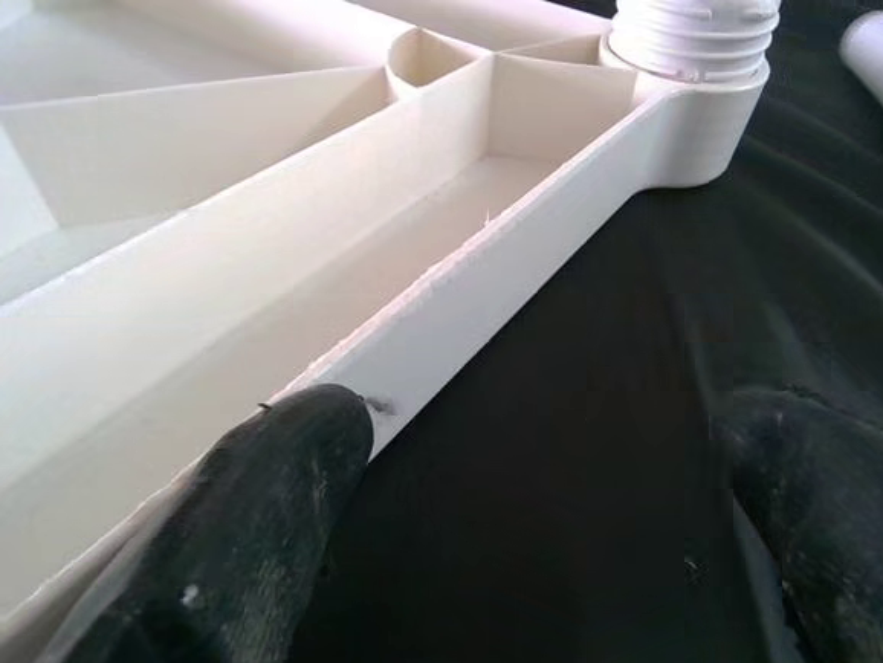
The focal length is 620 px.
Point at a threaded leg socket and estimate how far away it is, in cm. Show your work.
Pixel: (695, 63)
Edge pixels: (604, 42), (770, 42)
Span in the image = 770 - 604 = 166 px
Physical span ≈ 5.3 cm
Distance from the camera = focal length * physical span / span in the image = 620 * 5.3 / 166 = 19.8 cm
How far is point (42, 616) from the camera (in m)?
0.069
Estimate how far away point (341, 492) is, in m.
0.087
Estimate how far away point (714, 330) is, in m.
0.172
